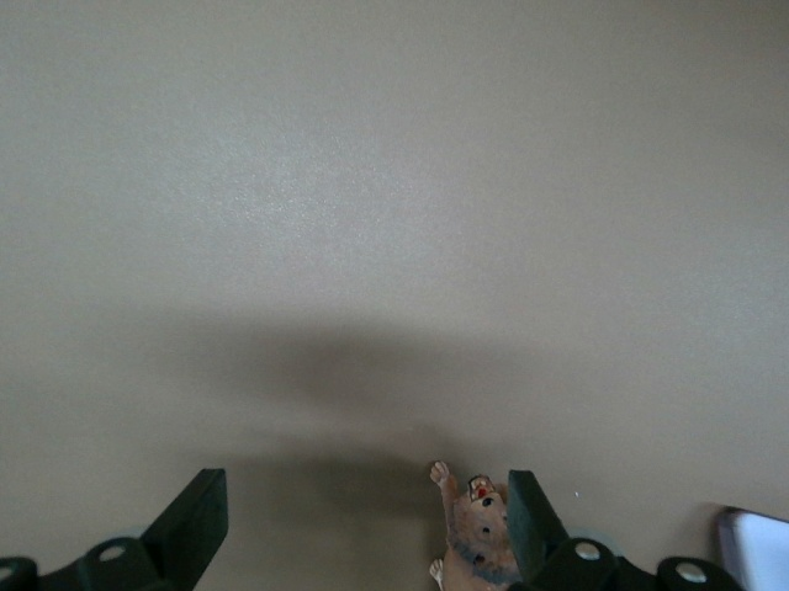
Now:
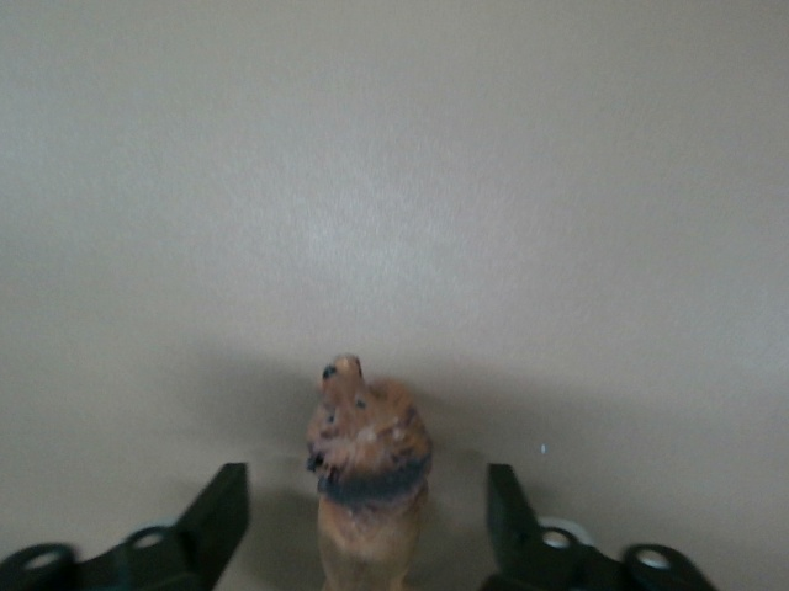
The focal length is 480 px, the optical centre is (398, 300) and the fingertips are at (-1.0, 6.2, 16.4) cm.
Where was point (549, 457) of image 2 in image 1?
[580, 499]
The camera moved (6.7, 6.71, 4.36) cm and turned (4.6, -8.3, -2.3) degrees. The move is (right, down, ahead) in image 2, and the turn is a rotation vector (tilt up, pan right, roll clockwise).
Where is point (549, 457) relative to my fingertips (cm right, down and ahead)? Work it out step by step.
Same point in image 1: (580, 499)
Lens distortion: small
Without the rotation = (580, 499) rotated by (-4.6, 8.3, 2.3) degrees = (664, 572)
Shift in x = 664 − 549 = 115 px
Pixels from centre = 664 − 398 = 266 px
Depth = (focal length × move right − pixels from centre × move ahead) ÷ shift = (480 × 6.7 − 266 × 4.36) ÷ 115 = (3216 − 1159.76) ÷ 115 = 2056.24 ÷ 115 = 17.9 cm
Right of the camera = (x − centre x) × depth ÷ focal length = (549 − 398) × 17.9 ÷ 480 = 5.6 cm
Down from the camera = (y − centre y) × depth ÷ focal length = (457 − 300) × 17.9 ÷ 480 = 5.9 cm
From the fingertips = (right, down, depth) − fingertips = (5.6, 5.9, 17.9) − (-1.0, 6.2, 16.4) = (6.6, -0.3, 1.5) cm
Would closing now pinch that exact spot? no
